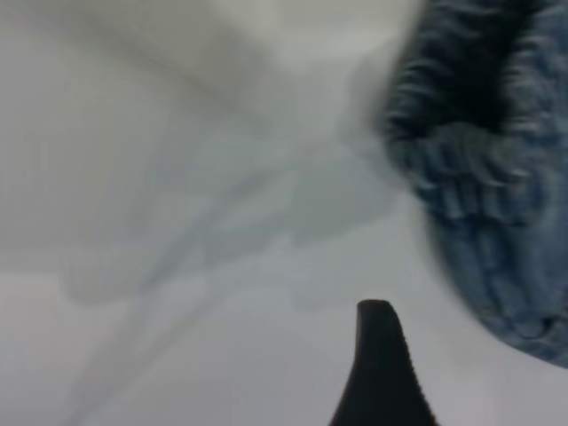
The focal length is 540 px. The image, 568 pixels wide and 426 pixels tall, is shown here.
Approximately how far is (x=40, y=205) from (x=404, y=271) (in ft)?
0.46

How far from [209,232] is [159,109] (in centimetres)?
4.4

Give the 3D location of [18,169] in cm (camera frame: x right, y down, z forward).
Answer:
(-6.9, -1.3, 14.0)

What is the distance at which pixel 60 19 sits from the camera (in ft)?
0.42

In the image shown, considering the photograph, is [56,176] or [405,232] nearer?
[56,176]

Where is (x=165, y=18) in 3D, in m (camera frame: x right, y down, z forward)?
(-0.031, -0.051, 0.139)

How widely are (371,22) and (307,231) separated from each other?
0.237 ft

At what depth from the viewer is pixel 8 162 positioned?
5.45 inches

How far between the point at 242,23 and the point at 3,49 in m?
0.06

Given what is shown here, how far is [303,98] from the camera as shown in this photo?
0.17 meters

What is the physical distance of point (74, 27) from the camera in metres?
0.13

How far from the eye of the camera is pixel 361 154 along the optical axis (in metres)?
0.19

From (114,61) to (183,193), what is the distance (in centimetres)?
4.3

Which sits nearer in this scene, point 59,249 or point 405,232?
point 59,249

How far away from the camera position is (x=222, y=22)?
14.5 cm

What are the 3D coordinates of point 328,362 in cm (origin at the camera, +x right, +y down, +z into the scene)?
(1.7, 6.2, 23.7)

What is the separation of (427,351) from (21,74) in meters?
0.21

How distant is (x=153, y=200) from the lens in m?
0.16

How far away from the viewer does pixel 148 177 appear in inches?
6.17

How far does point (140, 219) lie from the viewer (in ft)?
0.53
